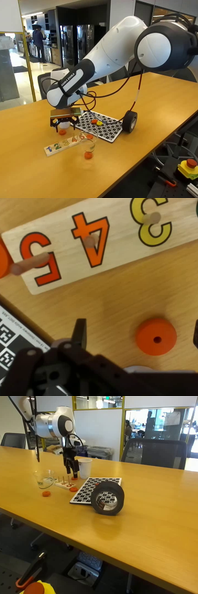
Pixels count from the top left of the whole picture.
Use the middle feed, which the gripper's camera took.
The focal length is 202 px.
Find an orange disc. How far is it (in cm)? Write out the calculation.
Position in the image: (156, 333)
Endpoints: (137, 345), (174, 327)
Span in pixels = √((174 - 137)² + (345 - 327)²) = 41 px
True span ≈ 3.8 cm
Distance = focal length × true span / span in pixels = 202 × 3.8 / 41 = 18.7 cm
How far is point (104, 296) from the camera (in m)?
0.181
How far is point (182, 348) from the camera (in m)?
0.201
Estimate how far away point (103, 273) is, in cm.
17.4
